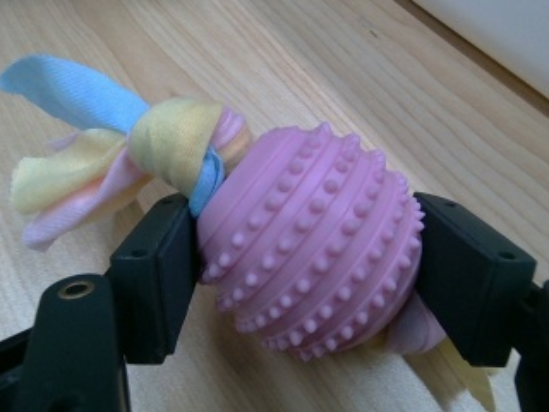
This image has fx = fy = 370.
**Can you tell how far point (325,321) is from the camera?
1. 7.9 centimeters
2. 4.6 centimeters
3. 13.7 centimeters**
1.

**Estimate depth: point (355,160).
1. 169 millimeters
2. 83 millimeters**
2.

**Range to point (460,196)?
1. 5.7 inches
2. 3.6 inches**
1.

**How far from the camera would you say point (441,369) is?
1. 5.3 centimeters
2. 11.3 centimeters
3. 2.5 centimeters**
2.

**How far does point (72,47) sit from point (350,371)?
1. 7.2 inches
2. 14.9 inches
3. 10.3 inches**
1.

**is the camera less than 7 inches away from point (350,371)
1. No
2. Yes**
2.

